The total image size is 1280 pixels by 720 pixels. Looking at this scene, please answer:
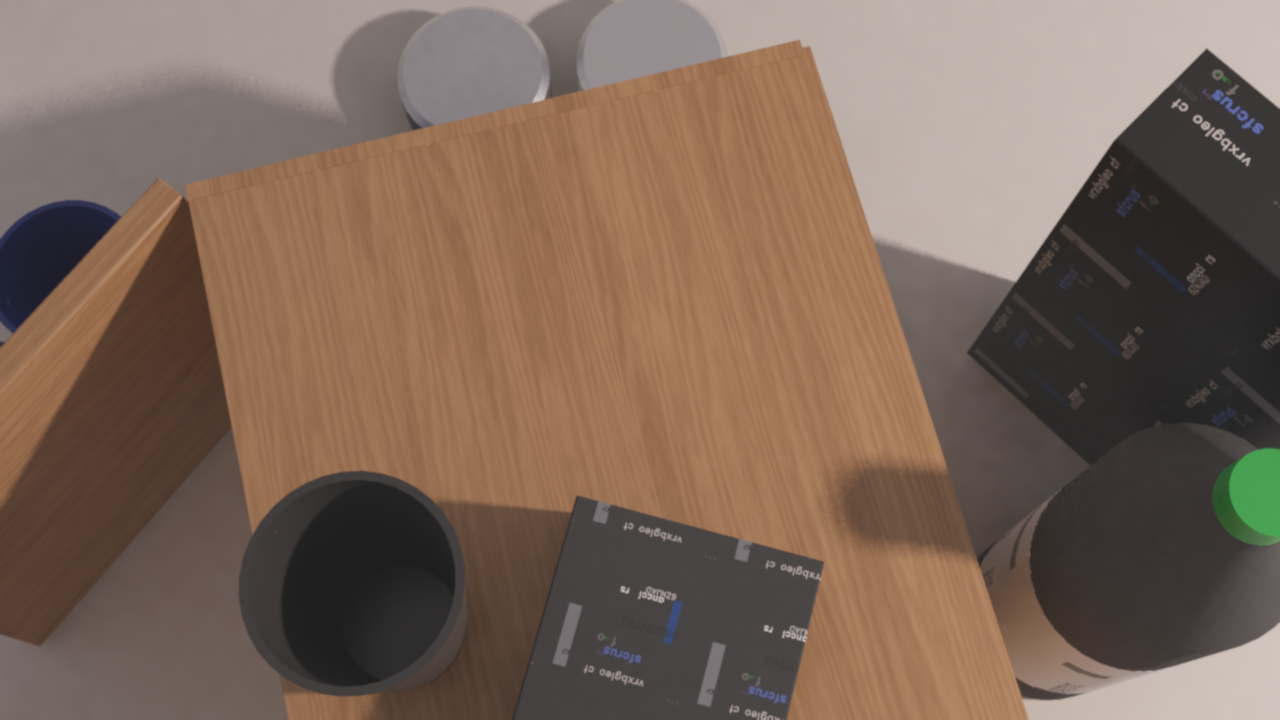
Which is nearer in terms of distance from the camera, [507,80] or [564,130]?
[564,130]

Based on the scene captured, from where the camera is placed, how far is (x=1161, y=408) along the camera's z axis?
2.382 ft

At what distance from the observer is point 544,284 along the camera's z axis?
24.87 inches

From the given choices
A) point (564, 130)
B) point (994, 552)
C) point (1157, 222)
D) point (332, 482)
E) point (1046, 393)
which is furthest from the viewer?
point (1046, 393)

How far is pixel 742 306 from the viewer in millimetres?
629

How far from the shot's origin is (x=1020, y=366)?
2.676 feet

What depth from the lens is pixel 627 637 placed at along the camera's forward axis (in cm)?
55.7

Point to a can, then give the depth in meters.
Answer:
(471, 67), 0.870 meters

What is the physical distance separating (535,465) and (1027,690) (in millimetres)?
318

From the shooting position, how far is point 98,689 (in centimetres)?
80.7

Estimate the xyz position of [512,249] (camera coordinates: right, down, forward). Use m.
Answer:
(-0.052, -0.045, 0.636)

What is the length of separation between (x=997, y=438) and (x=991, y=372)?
0.04m

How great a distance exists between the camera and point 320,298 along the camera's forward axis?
63.0cm

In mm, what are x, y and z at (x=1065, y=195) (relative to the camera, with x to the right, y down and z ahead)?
(241, -93, 886)

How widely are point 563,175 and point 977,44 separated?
14.50 inches

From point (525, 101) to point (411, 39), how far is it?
0.249 feet

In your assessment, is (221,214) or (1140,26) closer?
(221,214)

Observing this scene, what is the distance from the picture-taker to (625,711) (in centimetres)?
54.9
